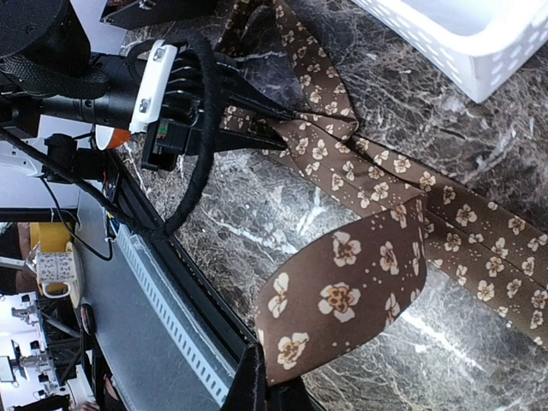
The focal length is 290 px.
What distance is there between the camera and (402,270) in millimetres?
90

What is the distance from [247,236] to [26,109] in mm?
221

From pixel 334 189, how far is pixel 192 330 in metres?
0.243

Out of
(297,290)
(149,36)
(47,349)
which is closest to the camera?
(297,290)

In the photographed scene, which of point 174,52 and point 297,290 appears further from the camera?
point 174,52

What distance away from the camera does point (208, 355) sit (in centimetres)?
30.2

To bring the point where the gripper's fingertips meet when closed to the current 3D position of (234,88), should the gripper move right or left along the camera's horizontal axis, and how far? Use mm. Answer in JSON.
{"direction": "left", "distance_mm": 22}

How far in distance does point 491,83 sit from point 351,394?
0.230m

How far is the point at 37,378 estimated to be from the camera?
6.721 ft

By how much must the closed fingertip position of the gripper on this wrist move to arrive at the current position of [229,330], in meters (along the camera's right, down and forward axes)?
(-0.037, 0.076, 0.187)

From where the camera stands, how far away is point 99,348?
2.055 ft

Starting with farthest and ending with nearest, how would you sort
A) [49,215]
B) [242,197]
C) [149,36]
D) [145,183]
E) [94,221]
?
1. [49,215]
2. [94,221]
3. [149,36]
4. [145,183]
5. [242,197]

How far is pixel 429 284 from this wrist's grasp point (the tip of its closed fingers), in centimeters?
12.1

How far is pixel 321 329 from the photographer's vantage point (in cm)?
7.0

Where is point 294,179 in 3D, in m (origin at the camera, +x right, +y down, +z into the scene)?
(0.022, -0.021, 0.231)

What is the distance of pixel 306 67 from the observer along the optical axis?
216 millimetres

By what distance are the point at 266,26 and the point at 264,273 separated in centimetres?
23.6

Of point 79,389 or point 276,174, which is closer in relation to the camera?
point 276,174

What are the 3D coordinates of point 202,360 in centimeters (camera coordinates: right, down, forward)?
(-7.5, 18.3, 31.0)

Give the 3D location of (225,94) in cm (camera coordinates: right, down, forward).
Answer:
(-2.7, -7.4, 18.5)

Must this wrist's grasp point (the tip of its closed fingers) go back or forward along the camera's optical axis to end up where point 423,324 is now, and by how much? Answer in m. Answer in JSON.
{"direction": "forward", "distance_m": 0.066}

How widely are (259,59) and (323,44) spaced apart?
0.072 meters

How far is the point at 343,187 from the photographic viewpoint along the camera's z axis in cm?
19.0

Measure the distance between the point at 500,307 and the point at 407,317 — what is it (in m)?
0.063

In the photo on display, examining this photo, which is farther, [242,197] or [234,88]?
[242,197]

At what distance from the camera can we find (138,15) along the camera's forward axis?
38.2cm

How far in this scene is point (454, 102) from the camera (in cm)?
14.8
